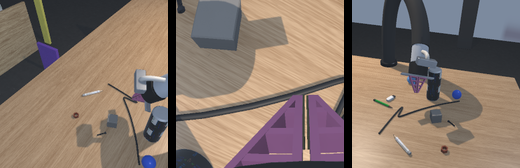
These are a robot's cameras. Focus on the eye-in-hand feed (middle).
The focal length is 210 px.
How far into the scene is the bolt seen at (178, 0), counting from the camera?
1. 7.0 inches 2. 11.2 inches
1
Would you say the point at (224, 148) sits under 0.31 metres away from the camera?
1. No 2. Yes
2
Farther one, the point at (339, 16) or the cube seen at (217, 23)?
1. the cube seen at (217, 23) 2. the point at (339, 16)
2
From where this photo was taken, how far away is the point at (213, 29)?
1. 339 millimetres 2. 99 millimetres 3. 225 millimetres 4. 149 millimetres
4
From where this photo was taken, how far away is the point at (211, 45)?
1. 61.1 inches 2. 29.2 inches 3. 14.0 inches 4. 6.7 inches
4
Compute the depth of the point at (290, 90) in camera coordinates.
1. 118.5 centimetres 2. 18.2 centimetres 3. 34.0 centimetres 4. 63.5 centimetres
2
